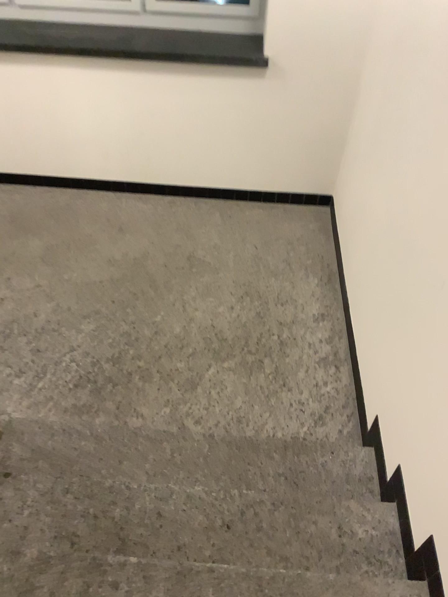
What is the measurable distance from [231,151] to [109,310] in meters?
1.35

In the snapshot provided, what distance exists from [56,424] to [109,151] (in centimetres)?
194

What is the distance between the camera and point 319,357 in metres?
2.62

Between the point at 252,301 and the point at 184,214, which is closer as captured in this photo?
the point at 252,301

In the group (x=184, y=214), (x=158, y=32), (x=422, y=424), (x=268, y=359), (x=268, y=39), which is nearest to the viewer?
(x=422, y=424)

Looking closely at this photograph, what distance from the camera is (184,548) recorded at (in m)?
1.57

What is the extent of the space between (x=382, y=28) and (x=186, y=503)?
2.31 m

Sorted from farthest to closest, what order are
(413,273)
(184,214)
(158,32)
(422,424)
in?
(184,214), (158,32), (413,273), (422,424)

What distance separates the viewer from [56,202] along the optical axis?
3.50m

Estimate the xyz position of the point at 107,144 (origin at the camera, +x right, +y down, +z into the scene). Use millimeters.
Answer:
(-780, -996, 3326)

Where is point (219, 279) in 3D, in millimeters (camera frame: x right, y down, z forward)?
(-23, -76, 3016)

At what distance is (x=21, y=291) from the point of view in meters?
2.89

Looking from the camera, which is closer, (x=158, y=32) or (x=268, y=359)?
(x=268, y=359)

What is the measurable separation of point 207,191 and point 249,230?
1.54ft

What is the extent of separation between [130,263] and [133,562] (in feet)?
6.28

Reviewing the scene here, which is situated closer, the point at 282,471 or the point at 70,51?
the point at 282,471

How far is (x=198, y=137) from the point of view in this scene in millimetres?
3244

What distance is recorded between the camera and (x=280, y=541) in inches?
63.4

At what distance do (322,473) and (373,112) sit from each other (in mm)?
1746

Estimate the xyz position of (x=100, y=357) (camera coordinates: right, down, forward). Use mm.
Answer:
(-641, 338, 2576)

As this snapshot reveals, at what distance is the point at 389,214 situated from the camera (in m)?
2.07

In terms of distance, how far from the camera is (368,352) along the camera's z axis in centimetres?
230

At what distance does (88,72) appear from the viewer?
9.83 ft
